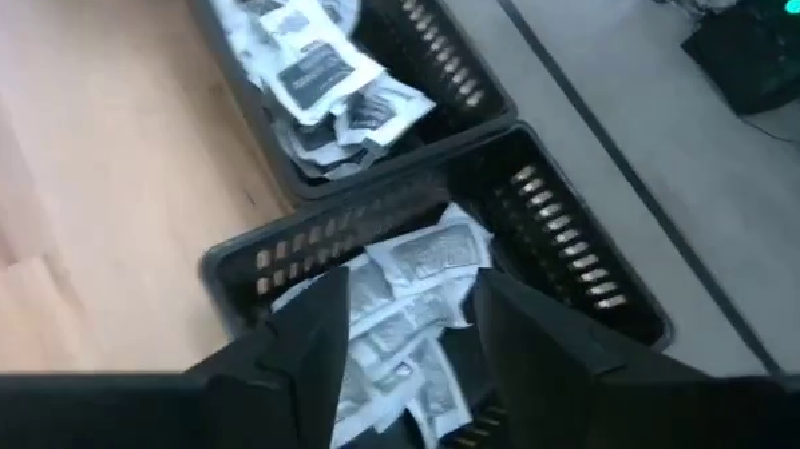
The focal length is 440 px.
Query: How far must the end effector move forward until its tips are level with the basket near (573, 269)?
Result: About 83 mm
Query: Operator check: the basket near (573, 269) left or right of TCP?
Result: Right
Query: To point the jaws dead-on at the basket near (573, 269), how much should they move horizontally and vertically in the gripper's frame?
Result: Right: 82 mm; down: 41 mm
